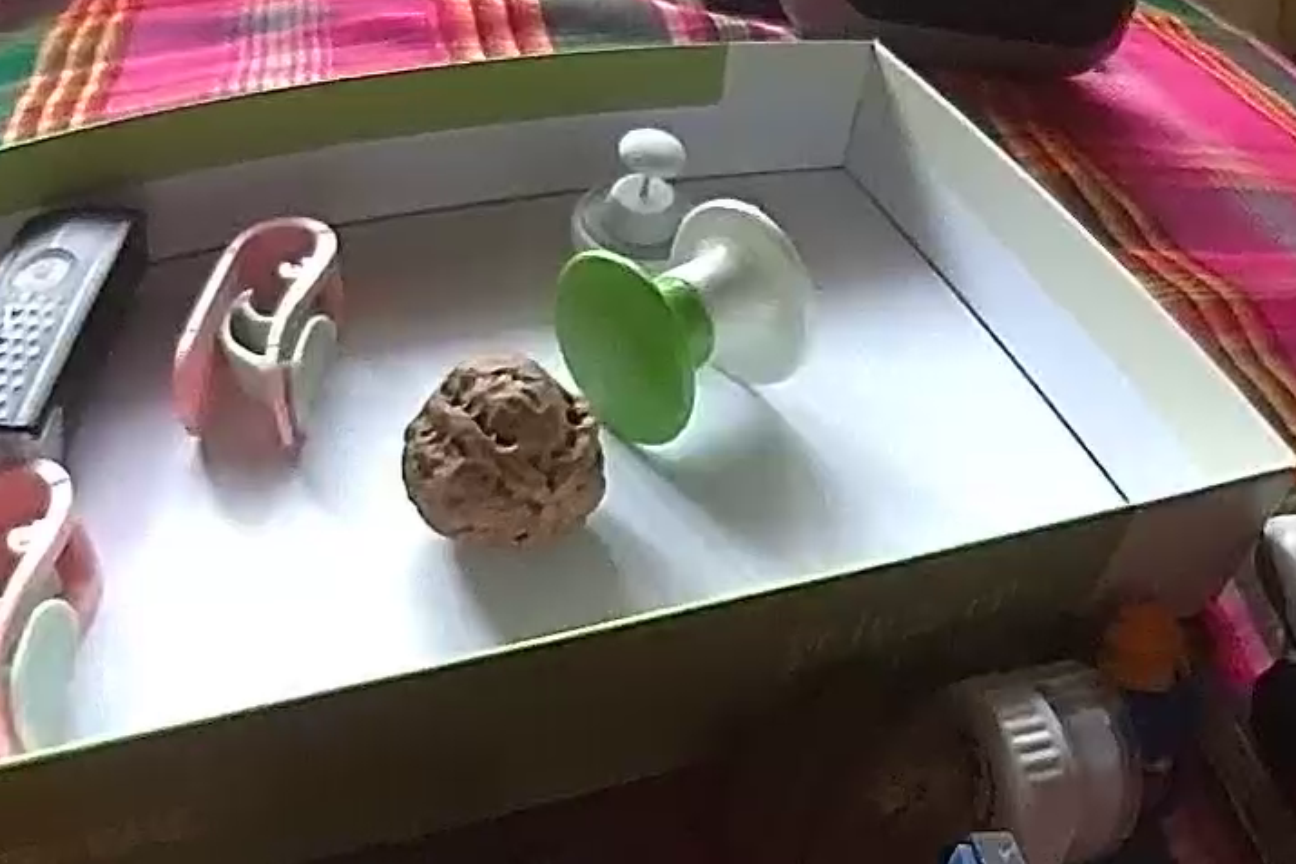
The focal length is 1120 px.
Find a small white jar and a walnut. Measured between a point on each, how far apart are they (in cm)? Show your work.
Small white jar: pixel (1055, 754), depth ≈ 12.7 cm
Walnut: pixel (506, 475), depth ≈ 14.7 cm
Offset across the image ≈ 7.7 cm
Depth offset = 14.7 − 12.7 = 2.0 cm
Straight-line distance = √(offset across the image² + depth offset²) = √(7.7² + 2.0²) = 8.0 cm
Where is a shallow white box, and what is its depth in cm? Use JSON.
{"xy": [1055, 254], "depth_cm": 19.7}
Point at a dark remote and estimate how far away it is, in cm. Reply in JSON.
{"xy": [26, 337], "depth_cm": 14.9}
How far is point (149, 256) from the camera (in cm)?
19.4
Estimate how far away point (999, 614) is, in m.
0.147
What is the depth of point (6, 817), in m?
0.096
